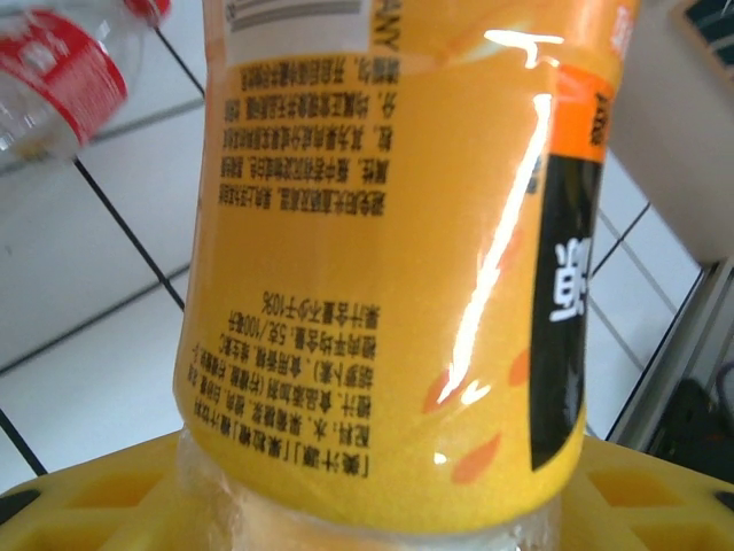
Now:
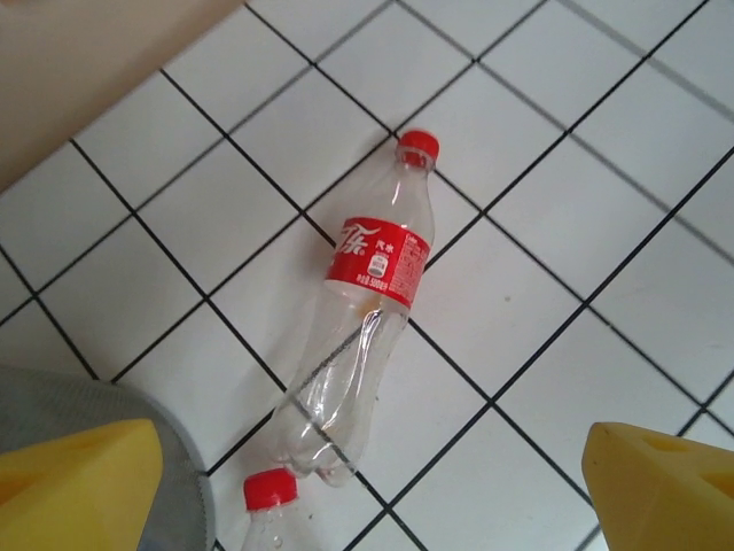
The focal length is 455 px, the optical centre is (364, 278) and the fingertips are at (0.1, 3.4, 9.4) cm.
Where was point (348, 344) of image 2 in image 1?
out of view
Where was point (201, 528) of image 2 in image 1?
out of view
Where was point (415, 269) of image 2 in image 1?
[98, 94]
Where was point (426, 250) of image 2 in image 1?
[119, 86]
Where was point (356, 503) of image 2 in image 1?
out of view
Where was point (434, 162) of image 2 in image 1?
[160, 19]
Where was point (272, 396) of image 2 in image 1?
out of view
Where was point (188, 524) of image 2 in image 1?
out of view
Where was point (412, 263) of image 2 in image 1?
[93, 83]
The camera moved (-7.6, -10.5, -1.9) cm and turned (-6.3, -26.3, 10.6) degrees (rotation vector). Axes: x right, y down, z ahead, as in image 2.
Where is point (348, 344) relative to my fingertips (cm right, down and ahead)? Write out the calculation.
Match in image 1: out of view, so can't triangulate
Estimated depth ~ 33.0 cm
Right of the camera = (x - centre x) * depth / focal length = (348 - 364) * 33.0 / 455 = -1.2 cm
Down from the camera = (y - centre y) * depth / focal length = (344 - 278) * 33.0 / 455 = 4.8 cm
Offset = (right, down, depth) - fingertips = (-1.2, 4.8, 33.0) - (0.1, 3.4, 9.4) = (-1.3, 1.4, 23.6) cm
Is that point where the fingertips would close? no
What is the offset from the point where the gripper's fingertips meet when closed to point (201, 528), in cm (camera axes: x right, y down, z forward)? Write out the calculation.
Match in image 1: out of view, so can't triangulate
Estimated depth ~ 28.0 cm
Right of the camera ~ -10.2 cm
Down from the camera ~ 15.6 cm
Offset = (right, down, depth) - fingertips = (-10.2, 15.6, 28.0) - (0.1, 3.4, 9.4) = (-10.3, 12.2, 18.6) cm
Is that point where the fingertips would close? no
